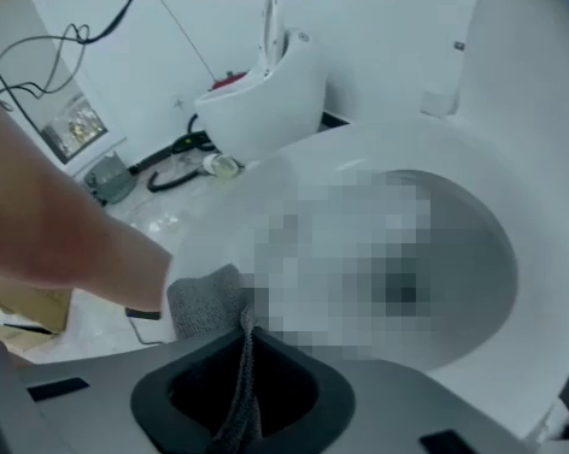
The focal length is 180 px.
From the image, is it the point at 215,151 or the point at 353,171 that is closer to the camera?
the point at 353,171

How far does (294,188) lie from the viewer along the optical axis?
219 mm

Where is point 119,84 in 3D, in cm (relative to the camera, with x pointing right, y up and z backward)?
(-111.6, 107.5, -80.0)

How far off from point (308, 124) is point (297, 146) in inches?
29.68

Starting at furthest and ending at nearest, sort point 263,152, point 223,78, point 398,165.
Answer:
point 223,78, point 263,152, point 398,165

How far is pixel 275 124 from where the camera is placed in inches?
31.40

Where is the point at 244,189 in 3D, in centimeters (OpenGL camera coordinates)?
(-4.3, 4.1, -19.5)

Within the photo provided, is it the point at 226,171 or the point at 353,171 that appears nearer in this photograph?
the point at 353,171

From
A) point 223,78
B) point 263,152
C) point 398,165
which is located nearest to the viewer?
point 398,165

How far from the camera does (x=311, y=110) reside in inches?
31.66

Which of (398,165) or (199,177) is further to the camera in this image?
(199,177)

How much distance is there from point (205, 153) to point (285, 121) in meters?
0.694

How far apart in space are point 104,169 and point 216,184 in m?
0.946

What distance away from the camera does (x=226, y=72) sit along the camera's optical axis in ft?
3.566

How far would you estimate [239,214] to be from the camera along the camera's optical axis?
188 millimetres

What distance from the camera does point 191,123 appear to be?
3.734ft

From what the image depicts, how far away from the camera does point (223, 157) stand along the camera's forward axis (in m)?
0.908

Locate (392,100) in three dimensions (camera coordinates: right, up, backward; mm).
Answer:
(488, 544, -682)

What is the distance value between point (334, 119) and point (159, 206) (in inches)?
47.00

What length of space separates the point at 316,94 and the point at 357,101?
0.260 m

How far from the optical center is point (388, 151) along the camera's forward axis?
0.769 feet

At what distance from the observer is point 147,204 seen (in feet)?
3.086

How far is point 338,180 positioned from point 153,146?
1611mm
